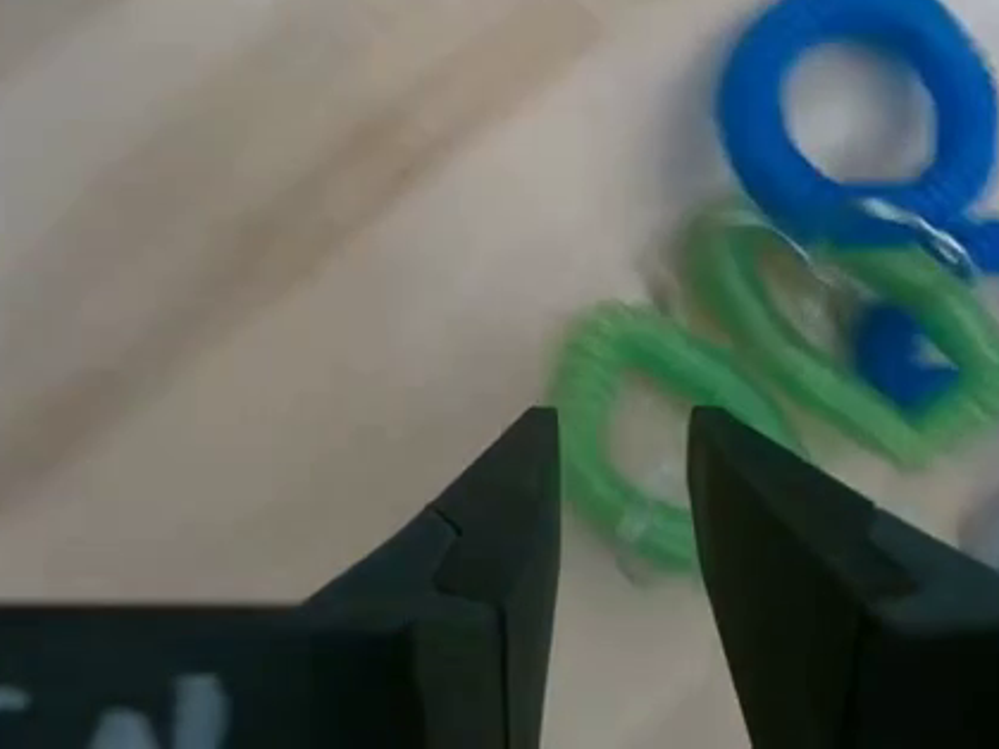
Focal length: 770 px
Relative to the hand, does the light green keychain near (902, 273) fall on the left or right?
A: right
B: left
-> A
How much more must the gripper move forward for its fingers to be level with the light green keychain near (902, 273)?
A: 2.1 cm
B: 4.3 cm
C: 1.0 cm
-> A
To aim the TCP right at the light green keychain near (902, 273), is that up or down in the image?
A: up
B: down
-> A
